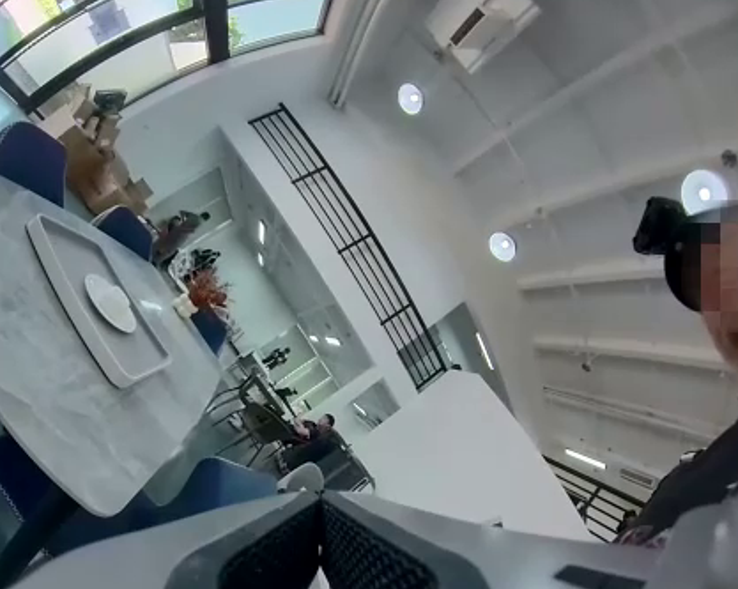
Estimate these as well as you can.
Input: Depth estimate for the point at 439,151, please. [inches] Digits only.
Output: 217.9
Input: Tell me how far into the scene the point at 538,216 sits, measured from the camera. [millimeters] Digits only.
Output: 4721
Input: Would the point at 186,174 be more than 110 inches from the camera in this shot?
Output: yes
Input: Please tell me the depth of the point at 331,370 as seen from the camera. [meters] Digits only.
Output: 5.554
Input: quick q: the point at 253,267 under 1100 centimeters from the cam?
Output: yes
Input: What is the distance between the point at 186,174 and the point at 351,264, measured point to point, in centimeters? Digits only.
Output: 365.6
